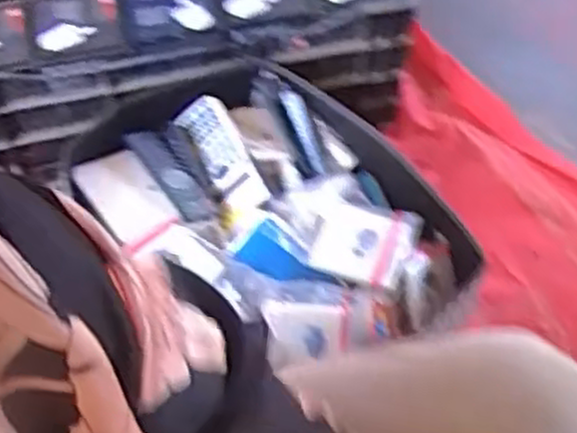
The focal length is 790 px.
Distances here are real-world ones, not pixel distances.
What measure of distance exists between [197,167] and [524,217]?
1.499 ft

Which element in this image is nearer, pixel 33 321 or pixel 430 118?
pixel 33 321

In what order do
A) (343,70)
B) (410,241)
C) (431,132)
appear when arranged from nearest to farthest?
(410,241)
(343,70)
(431,132)

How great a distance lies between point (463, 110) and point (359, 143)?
1.024 ft

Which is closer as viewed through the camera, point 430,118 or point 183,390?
point 183,390

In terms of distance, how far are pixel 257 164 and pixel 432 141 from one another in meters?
0.329

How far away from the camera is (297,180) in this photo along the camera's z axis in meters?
0.928

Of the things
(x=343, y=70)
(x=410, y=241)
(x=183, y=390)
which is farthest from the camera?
(x=343, y=70)

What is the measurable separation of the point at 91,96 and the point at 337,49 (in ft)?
1.052

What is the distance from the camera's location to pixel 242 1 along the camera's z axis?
1005mm

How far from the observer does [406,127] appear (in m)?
1.183

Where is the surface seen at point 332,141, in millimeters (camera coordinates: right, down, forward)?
(54, -93, 980)

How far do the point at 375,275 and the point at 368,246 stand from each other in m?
0.035

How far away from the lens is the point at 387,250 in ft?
2.742

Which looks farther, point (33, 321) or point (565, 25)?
point (565, 25)

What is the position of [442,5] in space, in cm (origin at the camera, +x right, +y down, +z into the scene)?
(28.3, -38.6, 145.9)

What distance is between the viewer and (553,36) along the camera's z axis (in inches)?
53.77

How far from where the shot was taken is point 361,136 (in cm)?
97.1

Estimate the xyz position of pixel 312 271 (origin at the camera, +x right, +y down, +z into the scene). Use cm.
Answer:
(2.5, 5.8, 83.7)

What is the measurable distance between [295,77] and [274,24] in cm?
7.1

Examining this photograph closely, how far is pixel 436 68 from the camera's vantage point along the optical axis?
1223 mm

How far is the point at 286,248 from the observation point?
85.1 centimetres

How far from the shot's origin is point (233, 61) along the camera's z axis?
99.4 cm
